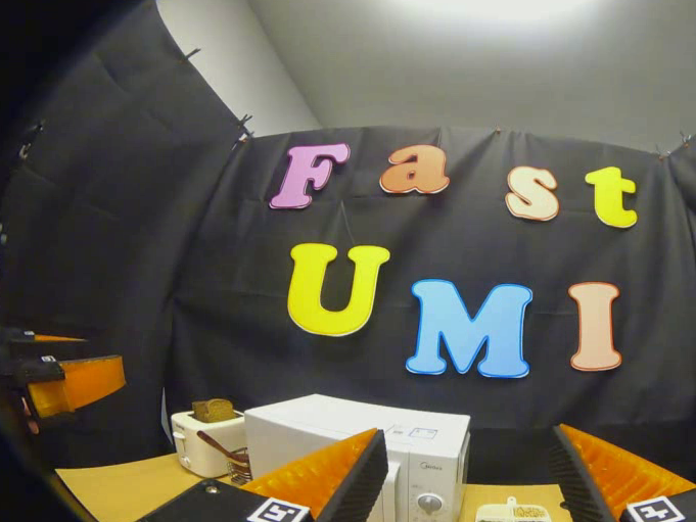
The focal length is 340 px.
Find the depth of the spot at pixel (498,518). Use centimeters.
39 centimeters.
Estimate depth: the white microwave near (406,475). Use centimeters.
39 centimeters.
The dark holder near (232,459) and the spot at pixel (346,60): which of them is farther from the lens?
The spot at pixel (346,60).
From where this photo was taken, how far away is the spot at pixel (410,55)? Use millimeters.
1886 millimeters.
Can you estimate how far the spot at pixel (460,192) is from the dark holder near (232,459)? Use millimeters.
1049 millimeters.
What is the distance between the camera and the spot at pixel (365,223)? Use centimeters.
106 centimeters.
